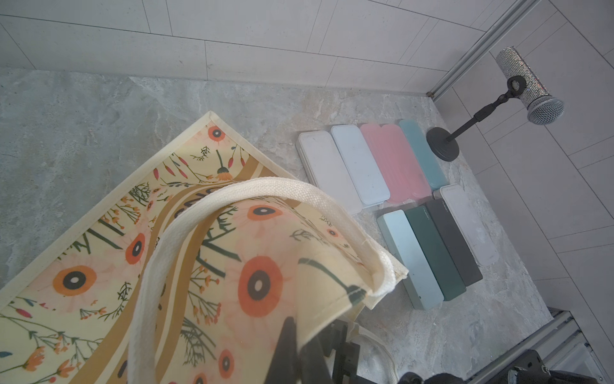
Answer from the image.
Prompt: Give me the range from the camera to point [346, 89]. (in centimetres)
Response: The camera is 64.0 cm from point [346, 89].

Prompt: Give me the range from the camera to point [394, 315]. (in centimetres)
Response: The camera is 42.5 cm from point [394, 315].

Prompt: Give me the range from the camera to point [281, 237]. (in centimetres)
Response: The camera is 13.0 cm from point [281, 237].

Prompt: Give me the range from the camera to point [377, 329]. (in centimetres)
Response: The camera is 40.2 cm from point [377, 329].

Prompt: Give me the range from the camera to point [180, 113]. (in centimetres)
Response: The camera is 44.0 cm from point [180, 113].

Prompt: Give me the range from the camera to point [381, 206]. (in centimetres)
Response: The camera is 51.8 cm from point [381, 206].

